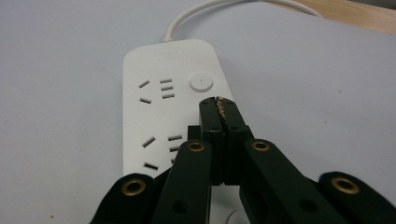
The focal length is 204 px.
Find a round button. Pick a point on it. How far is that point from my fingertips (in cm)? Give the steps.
Where the fingertips would meet: pixel (213, 123), depth ≈ 11.2 cm
Round button: pixel (201, 82), depth ≈ 13.1 cm
Ahead = object depth - fingertip depth = 13.1 - 11.2 = 1.9 cm
Right of the fingertips ≈ -0.7 cm
Down from the fingertips ≈ -2.5 cm
Distance = √(ahead² + right² + down²) = √(1.9² + (-0.7)² + (-2.5)²) = 3.2 cm
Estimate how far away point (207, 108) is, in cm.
9.5
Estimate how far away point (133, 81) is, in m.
0.14
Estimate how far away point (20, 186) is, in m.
0.13
